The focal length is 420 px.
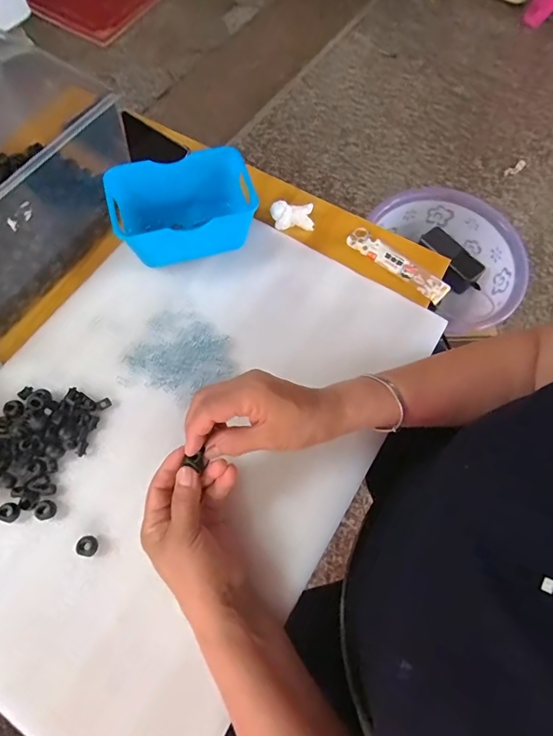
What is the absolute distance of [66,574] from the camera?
1.218 feet

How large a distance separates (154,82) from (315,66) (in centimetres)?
51.9

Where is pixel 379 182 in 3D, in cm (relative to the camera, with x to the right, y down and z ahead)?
(29.6, -53.4, 120.3)

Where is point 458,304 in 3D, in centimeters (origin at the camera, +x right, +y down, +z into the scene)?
(34.3, -12.0, 79.0)

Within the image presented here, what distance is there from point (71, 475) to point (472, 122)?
56.14 inches

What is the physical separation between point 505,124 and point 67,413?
145.1cm

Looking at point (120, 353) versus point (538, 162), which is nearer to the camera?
point (120, 353)

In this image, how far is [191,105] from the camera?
4.509ft

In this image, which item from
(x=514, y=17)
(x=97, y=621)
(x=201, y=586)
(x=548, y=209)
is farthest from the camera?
(x=514, y=17)

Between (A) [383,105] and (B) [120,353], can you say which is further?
(A) [383,105]

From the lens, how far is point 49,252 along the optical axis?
475 millimetres

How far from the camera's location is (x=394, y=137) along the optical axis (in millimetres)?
1245

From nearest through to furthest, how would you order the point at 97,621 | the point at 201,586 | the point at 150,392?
the point at 201,586 → the point at 97,621 → the point at 150,392

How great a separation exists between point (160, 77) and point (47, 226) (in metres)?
1.130

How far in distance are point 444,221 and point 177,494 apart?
0.760 metres

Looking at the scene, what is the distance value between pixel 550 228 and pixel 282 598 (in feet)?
4.078

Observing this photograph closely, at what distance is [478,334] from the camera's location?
0.784 m

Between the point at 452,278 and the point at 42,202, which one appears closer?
the point at 42,202

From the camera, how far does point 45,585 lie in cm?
36.6

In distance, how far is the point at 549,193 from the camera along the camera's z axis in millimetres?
1188

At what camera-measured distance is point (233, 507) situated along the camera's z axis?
0.379 metres

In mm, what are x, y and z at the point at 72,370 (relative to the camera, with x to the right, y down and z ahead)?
(-215, 2, 441)

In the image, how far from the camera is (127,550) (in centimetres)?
38.1
